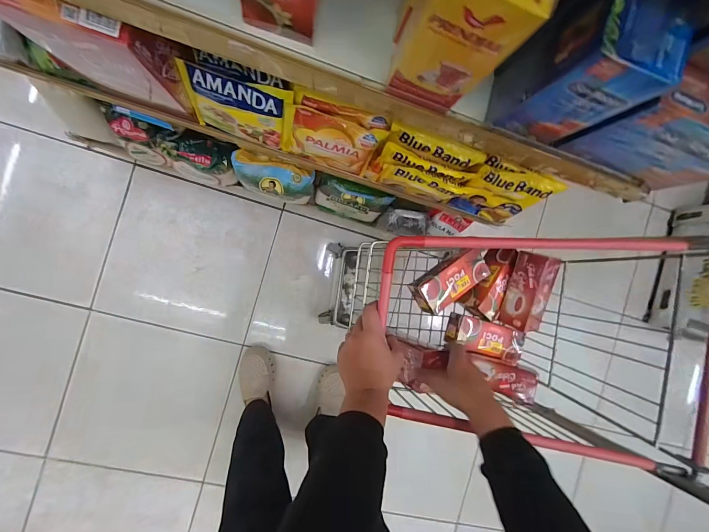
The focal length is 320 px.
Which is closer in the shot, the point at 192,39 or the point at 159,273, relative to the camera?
the point at 192,39

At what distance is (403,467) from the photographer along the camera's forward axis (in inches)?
49.29

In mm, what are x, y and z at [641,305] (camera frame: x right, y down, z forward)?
(966, 131, 1080)

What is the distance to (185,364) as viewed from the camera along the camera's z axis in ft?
3.45

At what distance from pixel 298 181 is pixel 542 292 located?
19.85 inches

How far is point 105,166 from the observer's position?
841mm

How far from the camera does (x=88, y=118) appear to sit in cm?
63.3

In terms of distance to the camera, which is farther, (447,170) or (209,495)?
(209,495)

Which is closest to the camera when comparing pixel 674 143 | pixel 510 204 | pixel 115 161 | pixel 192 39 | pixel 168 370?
pixel 674 143

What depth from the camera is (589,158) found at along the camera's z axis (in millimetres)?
317

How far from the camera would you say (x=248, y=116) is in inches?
17.96

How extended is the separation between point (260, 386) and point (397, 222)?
55.9 centimetres

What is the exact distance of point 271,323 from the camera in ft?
3.06

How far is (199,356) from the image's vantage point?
1.07 m

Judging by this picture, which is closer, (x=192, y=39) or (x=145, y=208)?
(x=192, y=39)

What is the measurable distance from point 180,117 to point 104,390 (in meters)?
0.85

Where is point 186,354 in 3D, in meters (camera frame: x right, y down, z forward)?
(-0.551, 0.290, 1.054)

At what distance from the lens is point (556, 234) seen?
1.01 m

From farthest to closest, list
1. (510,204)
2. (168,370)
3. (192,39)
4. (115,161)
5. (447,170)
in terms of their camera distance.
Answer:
1. (168,370)
2. (115,161)
3. (510,204)
4. (447,170)
5. (192,39)

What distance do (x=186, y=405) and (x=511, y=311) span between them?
1029mm

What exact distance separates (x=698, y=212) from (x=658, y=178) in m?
1.10

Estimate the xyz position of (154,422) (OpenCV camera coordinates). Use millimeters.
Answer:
(-625, 488, 1002)

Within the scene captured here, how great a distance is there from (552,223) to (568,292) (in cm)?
37.6
